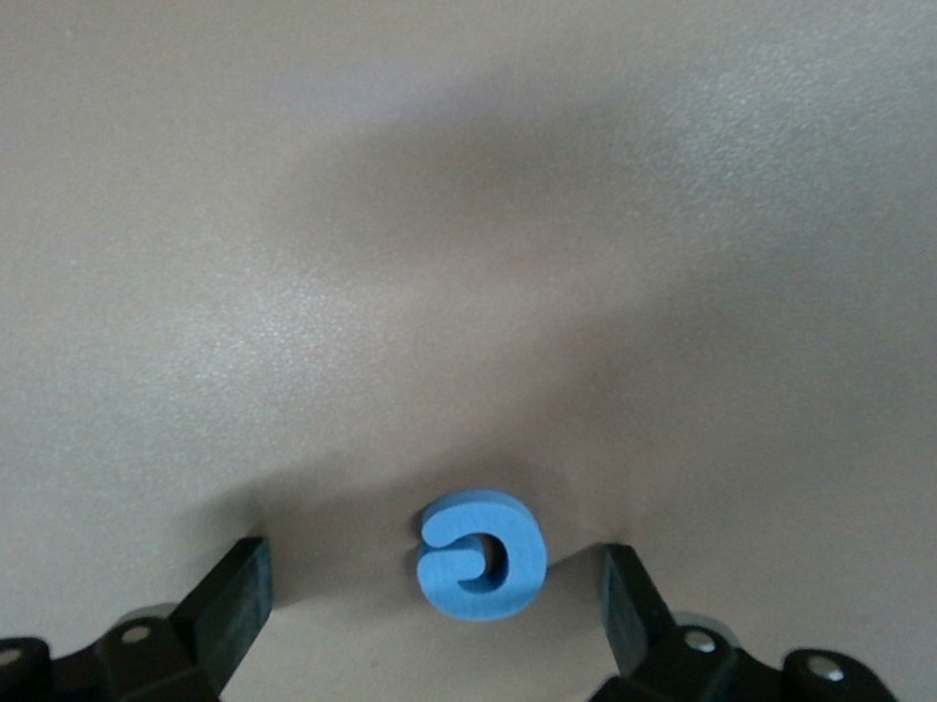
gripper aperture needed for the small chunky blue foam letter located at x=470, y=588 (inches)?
approximately 1.2 in
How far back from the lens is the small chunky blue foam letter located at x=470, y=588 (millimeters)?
approximately 141 mm
